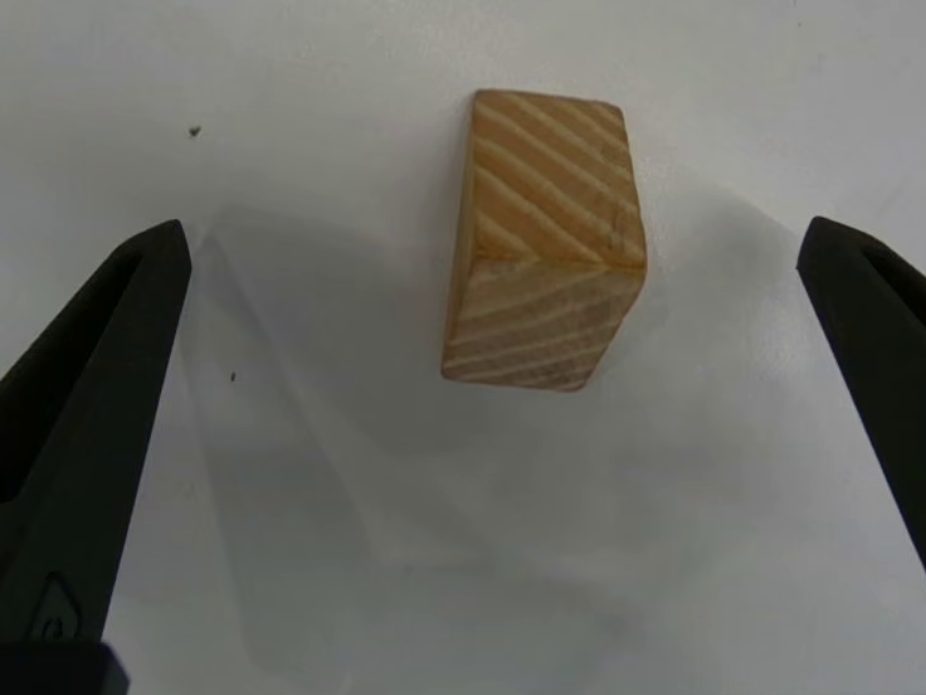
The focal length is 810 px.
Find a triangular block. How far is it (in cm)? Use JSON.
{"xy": [544, 246], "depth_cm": 11.4}
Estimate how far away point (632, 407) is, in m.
0.142
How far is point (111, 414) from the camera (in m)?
0.090
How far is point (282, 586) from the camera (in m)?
0.141
